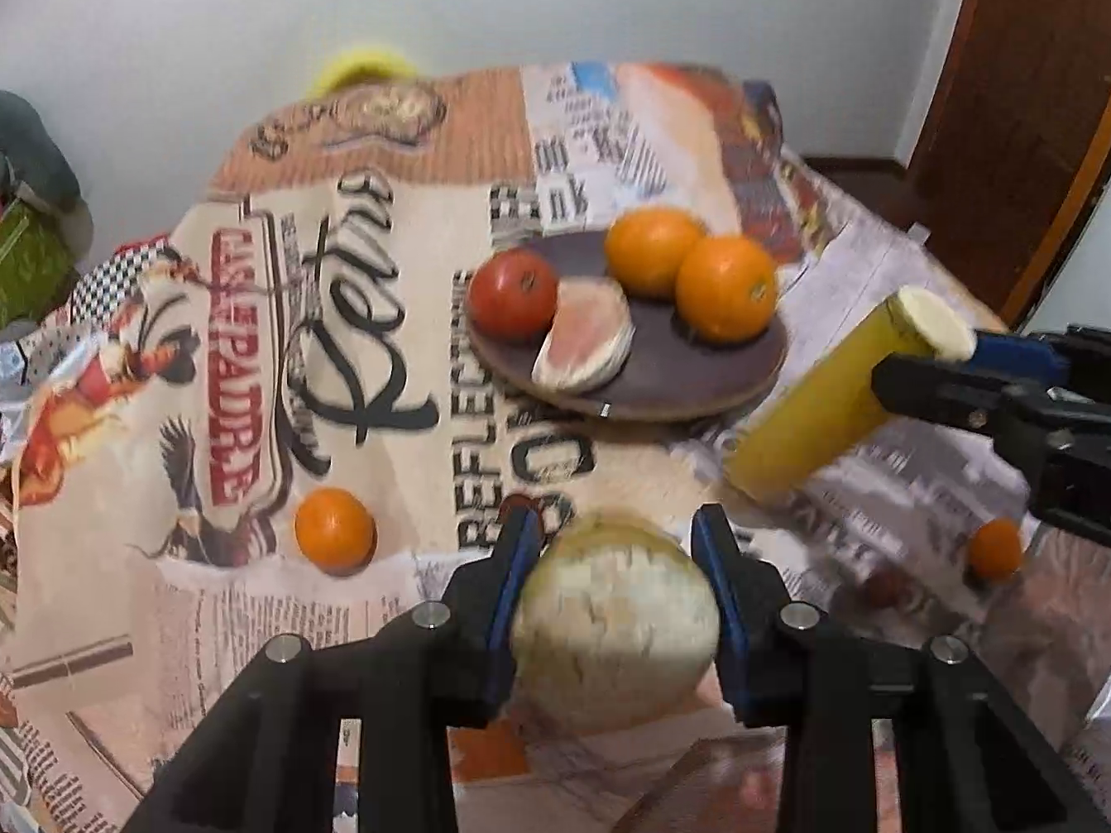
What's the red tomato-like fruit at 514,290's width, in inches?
1.8 inches

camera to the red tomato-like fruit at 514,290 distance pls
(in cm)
I'd estimate 25.2 centimeters.

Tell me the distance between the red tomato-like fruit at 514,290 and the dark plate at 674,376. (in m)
It's about 0.099 meters.

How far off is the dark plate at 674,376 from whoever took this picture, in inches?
It's roughly 11.0 inches from the lens.

